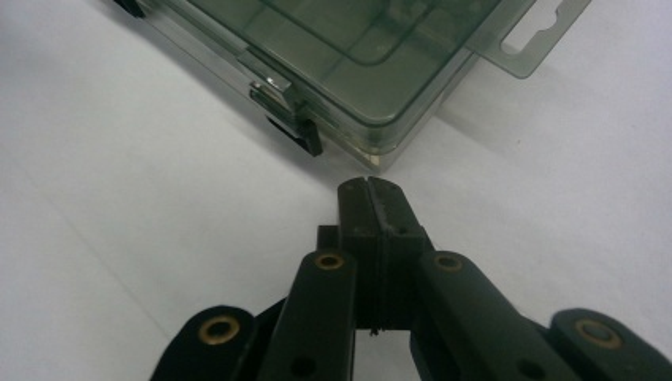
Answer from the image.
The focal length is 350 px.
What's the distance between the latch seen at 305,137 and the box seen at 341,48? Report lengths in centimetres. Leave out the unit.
3.5

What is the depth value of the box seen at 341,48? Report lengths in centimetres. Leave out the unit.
9.5

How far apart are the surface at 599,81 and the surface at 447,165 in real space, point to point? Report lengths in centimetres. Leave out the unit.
6.8

